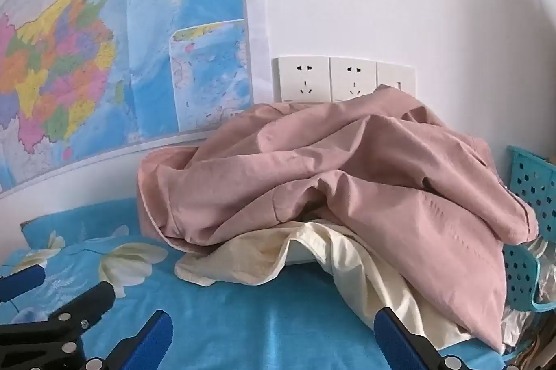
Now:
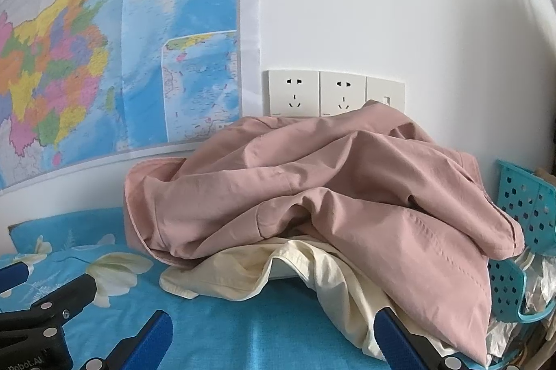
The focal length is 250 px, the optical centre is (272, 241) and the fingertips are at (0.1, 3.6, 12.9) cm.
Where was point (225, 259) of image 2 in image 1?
[241, 243]
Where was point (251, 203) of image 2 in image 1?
[267, 187]
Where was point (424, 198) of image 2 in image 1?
[438, 180]
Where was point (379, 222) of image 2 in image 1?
[395, 205]
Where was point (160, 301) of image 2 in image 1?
[175, 290]
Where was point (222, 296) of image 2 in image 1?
[239, 281]
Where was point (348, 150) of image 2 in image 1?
[361, 134]
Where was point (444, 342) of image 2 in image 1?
[461, 326]
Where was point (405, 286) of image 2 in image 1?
[422, 269]
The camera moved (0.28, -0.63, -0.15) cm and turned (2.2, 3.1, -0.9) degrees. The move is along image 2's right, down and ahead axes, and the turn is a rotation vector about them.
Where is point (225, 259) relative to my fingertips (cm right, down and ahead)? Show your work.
Same point in image 1: (241, 243)
Lens distortion: small
Corrected for the turn = (241, 243) rotated by (-2.2, -3.1, 0.9) degrees = (227, 252)
Disparity in y = 252 - 259 = -7 px, too small to triangulate
Estimated depth ≈ 25.4 cm
Right of the camera = (x - centre x) * depth / focal length = (225 - 272) * 25.4 / 250 = -4.8 cm
Down from the camera = (y - centre y) * depth / focal length = (259 - 241) * 25.4 / 250 = 1.8 cm
Offset = (right, down, depth) - fingertips = (-4.8, 1.8, 25.4) - (0.1, 3.6, 12.9) = (-4.9, -1.8, 12.5) cm
Between the fingers? no
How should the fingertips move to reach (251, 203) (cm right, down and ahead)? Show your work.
Same point in image 1: (267, 187)
Lens distortion: small
Corrected for the turn = (267, 187) rotated by (-2.2, -3.1, 0.9) degrees = (254, 197)
Disparity in y = 197 - 203 = -6 px, too small to triangulate
Estimated depth ≈ 25.5 cm
Right of the camera = (x - centre x) * depth / focal length = (251 - 272) * 25.5 / 250 = -2.1 cm
Down from the camera = (y - centre y) * depth / focal length = (203 - 241) * 25.5 / 250 = -3.9 cm
Offset = (right, down, depth) - fingertips = (-2.1, -3.9, 25.5) - (0.1, 3.6, 12.9) = (-2.2, -7.5, 12.6) cm
Between the fingers? no
